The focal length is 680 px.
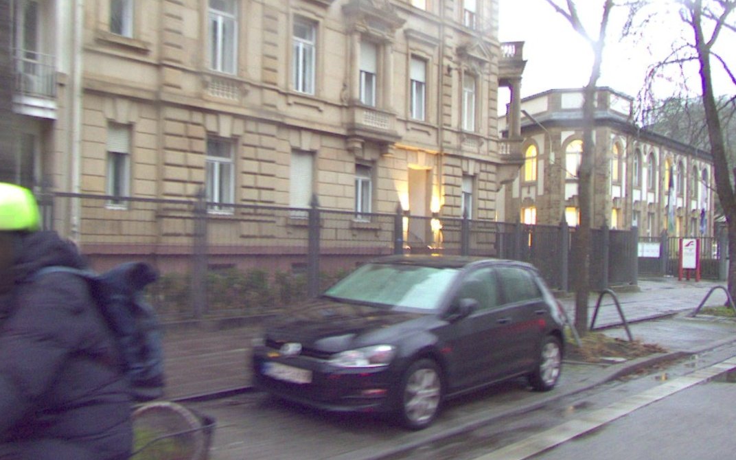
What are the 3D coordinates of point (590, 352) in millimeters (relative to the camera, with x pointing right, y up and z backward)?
(2977, -1608, -9909)

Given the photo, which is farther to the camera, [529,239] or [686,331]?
[529,239]

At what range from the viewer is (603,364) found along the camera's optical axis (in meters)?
9.35

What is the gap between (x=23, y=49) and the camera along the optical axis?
3769mm

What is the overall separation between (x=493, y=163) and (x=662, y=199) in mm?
20772

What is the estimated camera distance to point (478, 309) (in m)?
6.63

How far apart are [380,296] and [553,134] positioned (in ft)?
110

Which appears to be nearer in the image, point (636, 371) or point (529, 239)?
point (636, 371)

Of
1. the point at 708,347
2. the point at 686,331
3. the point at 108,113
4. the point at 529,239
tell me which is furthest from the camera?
the point at 529,239

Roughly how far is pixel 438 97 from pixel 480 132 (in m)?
2.79

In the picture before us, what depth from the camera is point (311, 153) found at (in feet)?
68.7

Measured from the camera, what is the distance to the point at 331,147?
21358 mm

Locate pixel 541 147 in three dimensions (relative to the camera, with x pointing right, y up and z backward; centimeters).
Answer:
(937, 439, -3992)

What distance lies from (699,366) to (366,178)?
1461cm

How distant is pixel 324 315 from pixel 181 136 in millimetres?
11778

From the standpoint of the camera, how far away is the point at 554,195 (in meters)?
38.7

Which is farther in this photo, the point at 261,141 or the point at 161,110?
the point at 261,141

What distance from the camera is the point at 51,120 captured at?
14348mm

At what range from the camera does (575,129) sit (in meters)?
38.7

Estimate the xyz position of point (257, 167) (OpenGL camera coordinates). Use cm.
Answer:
(-307, 168, -1861)

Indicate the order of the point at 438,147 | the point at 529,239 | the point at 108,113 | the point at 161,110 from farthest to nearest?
the point at 438,147
the point at 529,239
the point at 161,110
the point at 108,113

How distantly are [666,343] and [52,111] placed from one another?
490 inches

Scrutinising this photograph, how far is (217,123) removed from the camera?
1756cm
